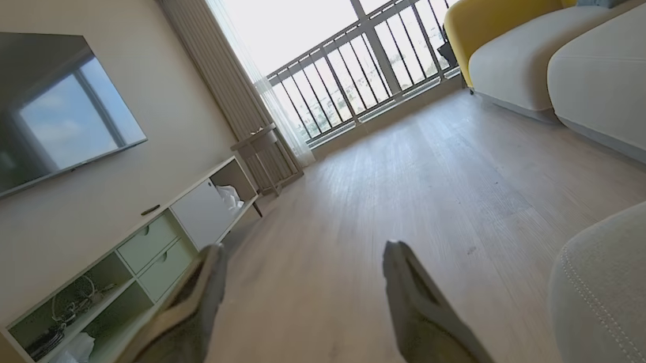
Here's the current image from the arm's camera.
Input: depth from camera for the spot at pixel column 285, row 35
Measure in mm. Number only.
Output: 3815
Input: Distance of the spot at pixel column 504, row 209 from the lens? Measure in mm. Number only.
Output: 1306
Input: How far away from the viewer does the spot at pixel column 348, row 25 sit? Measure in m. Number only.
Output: 3.68
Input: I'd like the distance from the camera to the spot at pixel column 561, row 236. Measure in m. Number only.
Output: 1.03
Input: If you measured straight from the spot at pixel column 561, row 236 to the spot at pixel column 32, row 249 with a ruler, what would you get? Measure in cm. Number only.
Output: 191
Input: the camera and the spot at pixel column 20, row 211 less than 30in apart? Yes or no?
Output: no
